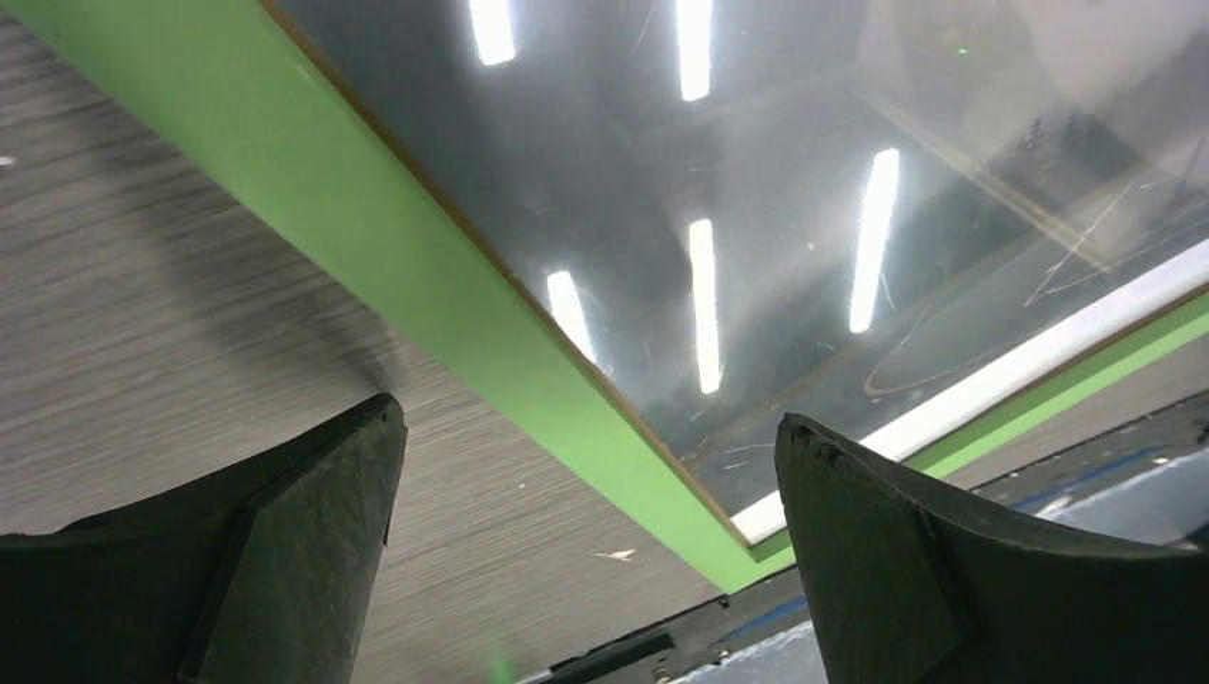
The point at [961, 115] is 0 inches above the tabletop.
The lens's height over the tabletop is 4 inches.
